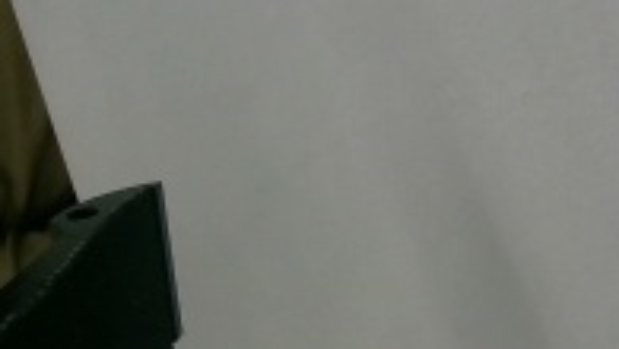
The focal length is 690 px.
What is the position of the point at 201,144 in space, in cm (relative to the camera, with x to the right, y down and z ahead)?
(-3.9, -1.1, 26.8)

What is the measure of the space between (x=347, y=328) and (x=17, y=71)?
30.4cm

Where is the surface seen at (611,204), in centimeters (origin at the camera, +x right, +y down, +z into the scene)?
(10.4, 1.1, 22.6)

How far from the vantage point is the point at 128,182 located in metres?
0.272

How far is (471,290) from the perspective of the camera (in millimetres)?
233

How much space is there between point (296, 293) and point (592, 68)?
133 millimetres

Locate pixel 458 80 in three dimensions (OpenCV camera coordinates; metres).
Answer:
(0.055, -0.034, 0.248)

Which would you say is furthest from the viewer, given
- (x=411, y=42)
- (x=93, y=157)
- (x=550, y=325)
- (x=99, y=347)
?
(x=93, y=157)

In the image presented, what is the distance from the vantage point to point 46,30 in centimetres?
29.5

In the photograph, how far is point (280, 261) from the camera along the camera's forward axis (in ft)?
0.825

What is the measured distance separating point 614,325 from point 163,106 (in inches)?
7.22

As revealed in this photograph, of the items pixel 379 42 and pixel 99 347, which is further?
pixel 379 42

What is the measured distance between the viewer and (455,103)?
0.247 meters

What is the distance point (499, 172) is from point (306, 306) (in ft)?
0.273

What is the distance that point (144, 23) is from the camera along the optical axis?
28.5cm

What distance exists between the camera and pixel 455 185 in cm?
24.1

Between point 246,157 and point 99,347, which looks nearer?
point 99,347

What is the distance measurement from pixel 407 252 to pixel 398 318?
0.91 inches

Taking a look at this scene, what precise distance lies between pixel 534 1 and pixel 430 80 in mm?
49

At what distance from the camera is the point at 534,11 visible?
0.246 metres

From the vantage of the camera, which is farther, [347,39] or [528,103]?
[347,39]

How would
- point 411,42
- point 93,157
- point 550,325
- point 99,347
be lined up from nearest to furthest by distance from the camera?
point 99,347
point 550,325
point 411,42
point 93,157

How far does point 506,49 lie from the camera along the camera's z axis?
9.69 inches
